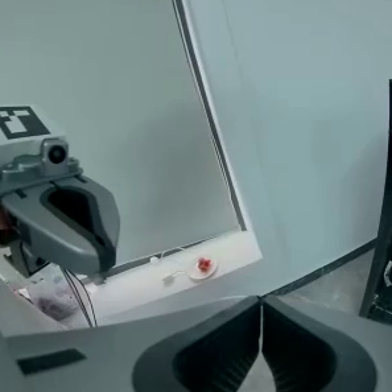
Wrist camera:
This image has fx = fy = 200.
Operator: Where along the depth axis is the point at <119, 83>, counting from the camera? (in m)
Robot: 0.769 metres.
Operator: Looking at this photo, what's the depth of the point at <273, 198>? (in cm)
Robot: 76.2 centimetres.
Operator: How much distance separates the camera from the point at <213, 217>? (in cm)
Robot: 104.4 centimetres.
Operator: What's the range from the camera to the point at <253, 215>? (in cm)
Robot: 78.6 centimetres.
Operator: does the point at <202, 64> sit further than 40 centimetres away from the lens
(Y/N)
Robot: Y.
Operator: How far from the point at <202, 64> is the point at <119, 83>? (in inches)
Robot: 14.8 inches.
